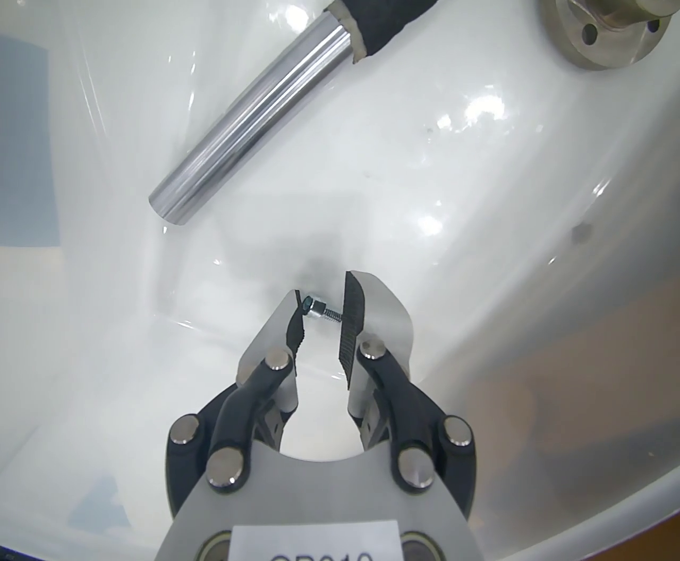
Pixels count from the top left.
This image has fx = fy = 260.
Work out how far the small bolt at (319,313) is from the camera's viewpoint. Approx. 14.3 cm
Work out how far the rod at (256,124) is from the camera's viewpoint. Approx. 9.5 cm
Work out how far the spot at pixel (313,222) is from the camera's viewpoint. Approx. 12.2 cm
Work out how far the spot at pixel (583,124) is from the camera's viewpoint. Approx. 10.0 cm
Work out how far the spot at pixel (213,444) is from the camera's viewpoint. Approx. 6.1 cm
